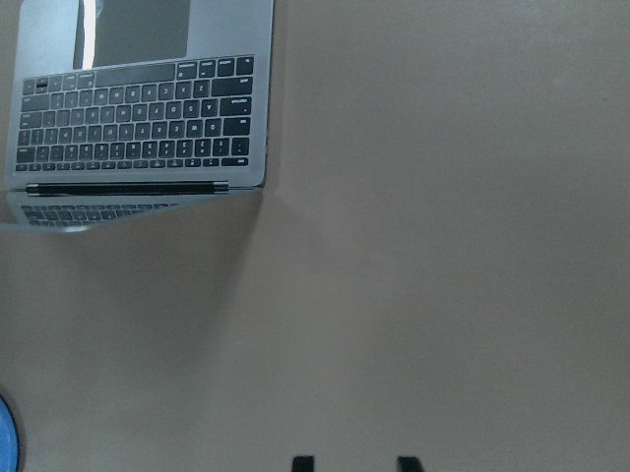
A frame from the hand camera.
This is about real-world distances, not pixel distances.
> Judging from the image, how far is pixel (434, 179) from pixel (607, 131)?
12.5 cm
> Determine whether pixel (588, 447) or pixel (97, 304) is closer to the camera.
pixel (588, 447)
> What's the distance to pixel (535, 392) from the camera position?
33.0 cm
> i need the depth for pixel (283, 271)
39.5 cm
> What distance is pixel (434, 179) from the camera at?
36.3 cm
> When you look at this photo, can you tell me which of the two, pixel (344, 135) or pixel (607, 131), is positioned farther away from the camera that took it?
pixel (344, 135)
> How far from pixel (344, 135) is pixel (283, 271)?
12.8 cm
> what's the real distance pixel (588, 447) to pixel (97, 304)
43.6 cm
